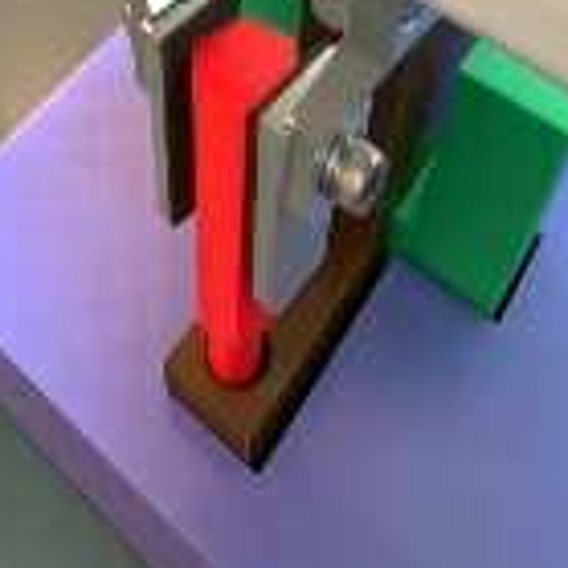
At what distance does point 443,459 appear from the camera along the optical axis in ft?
0.586

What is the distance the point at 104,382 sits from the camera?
0.181m

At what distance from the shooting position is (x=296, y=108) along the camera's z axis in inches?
4.61

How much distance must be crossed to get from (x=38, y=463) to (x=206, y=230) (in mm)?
118

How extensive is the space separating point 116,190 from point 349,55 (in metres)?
0.118

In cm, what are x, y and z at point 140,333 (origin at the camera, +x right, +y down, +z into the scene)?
(-4.3, 1.1, 19.0)

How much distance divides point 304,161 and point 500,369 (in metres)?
0.103

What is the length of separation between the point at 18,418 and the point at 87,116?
8.8 centimetres

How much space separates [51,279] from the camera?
196 millimetres

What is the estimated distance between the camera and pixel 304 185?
4.68 inches

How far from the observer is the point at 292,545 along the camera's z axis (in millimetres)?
163

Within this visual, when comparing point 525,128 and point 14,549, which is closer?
point 525,128

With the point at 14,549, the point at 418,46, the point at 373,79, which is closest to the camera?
the point at 373,79

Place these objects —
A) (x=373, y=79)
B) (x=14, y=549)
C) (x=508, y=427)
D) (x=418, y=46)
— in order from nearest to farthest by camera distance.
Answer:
(x=373, y=79) → (x=418, y=46) → (x=508, y=427) → (x=14, y=549)

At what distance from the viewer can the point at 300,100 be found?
0.388ft

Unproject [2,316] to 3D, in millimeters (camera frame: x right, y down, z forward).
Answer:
(-87, 7, 189)

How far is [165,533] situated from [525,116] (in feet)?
0.400

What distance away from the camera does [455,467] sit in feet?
0.582

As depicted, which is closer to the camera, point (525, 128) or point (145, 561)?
point (525, 128)

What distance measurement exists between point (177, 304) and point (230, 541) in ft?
0.196

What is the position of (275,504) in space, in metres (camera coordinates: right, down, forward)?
(-0.002, 0.044, 0.168)

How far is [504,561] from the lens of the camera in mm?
166

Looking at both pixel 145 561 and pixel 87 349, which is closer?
pixel 87 349
